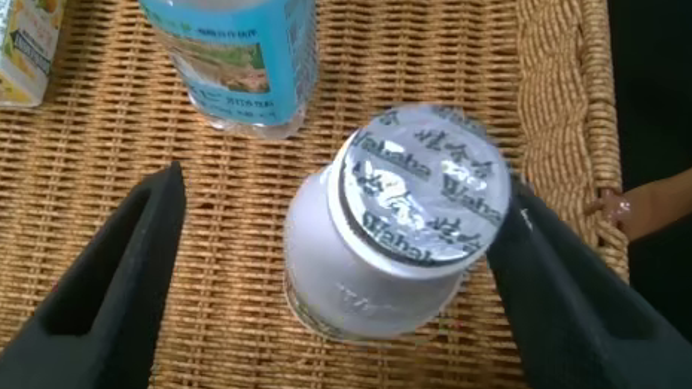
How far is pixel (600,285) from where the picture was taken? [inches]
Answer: 3.6 inches
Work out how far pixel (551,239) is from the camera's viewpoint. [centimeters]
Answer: 10.4 centimeters
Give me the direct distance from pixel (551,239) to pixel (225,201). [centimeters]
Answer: 17.1 centimeters
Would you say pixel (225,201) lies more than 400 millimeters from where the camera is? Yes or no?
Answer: no
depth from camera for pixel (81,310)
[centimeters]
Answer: 7.8 centimeters
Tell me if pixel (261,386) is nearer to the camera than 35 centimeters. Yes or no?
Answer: yes
